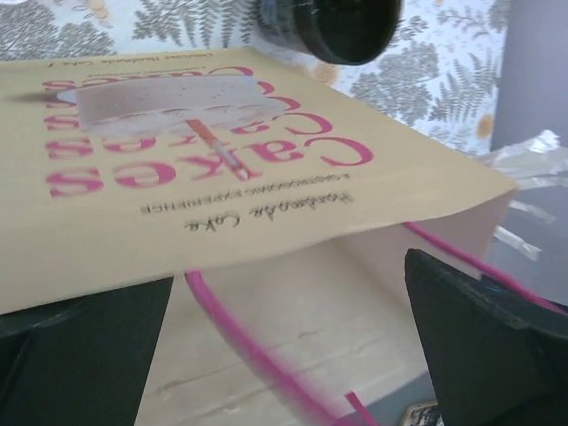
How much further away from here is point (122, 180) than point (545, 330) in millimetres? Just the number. 68
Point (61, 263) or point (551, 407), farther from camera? point (61, 263)
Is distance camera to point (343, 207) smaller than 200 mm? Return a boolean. True
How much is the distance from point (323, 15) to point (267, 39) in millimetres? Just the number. 59
